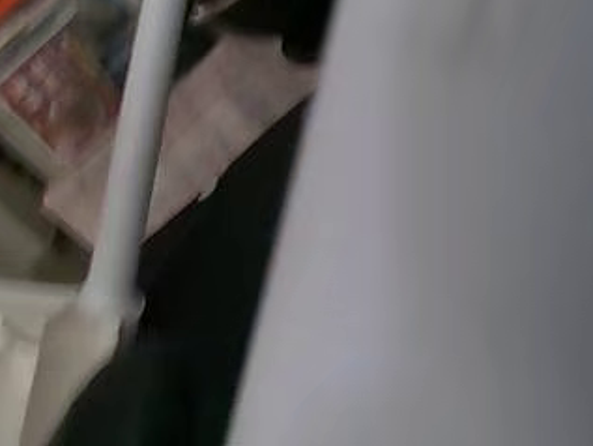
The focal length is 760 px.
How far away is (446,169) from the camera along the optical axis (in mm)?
83

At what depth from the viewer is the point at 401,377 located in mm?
65

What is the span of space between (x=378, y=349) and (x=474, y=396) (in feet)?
0.037

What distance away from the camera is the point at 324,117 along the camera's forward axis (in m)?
0.082

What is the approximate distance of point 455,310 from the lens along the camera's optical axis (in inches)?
2.71

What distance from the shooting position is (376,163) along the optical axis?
0.318 feet

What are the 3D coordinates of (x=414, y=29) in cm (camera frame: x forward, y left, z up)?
(8.0, -1.2, 2.0)

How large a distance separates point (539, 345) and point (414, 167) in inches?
1.09

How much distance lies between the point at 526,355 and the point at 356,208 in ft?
0.107

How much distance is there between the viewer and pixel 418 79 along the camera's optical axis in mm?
87

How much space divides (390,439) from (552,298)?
20 mm

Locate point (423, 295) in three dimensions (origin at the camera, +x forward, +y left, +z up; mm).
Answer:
(66, -11, -6)

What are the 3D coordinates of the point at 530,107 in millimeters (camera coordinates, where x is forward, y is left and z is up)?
(76, -23, 11)

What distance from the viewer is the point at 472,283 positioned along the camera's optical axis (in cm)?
7.1

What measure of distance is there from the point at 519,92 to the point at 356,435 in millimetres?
36

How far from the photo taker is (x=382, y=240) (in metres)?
0.095

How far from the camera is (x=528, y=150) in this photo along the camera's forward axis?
0.248 ft
